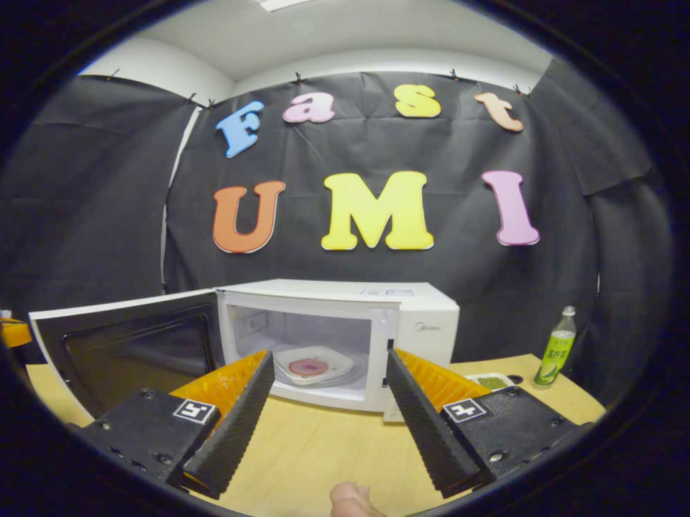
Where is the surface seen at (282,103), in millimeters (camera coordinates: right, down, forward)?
(-254, -798, 780)

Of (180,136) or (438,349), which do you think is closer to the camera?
(438,349)

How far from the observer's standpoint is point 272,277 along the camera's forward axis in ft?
2.477

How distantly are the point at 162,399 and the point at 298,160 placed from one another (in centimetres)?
87.7

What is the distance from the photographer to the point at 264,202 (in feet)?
2.497

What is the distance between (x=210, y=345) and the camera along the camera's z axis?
13.78 inches

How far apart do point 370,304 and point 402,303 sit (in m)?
0.045

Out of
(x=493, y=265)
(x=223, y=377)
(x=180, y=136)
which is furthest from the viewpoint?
(x=180, y=136)

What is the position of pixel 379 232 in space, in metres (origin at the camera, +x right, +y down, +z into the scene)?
(0.107, -0.092, 0.706)

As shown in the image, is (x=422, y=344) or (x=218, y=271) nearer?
(x=422, y=344)

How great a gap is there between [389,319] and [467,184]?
61.7cm

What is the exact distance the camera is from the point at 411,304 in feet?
0.922

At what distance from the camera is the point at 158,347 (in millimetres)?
234

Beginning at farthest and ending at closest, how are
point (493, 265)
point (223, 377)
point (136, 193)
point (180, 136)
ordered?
point (180, 136) > point (136, 193) > point (493, 265) > point (223, 377)

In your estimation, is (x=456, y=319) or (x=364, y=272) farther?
(x=364, y=272)

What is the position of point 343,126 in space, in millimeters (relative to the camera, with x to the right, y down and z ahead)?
(8, -594, 766)

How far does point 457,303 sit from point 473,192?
39.9 centimetres

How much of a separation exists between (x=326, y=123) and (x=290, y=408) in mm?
1036

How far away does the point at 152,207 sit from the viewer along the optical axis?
0.724 meters

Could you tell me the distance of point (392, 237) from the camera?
69.4 cm

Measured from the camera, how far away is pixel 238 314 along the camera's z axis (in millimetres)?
431

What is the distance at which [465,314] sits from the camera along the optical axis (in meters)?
0.595

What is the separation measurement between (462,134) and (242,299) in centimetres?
93.0
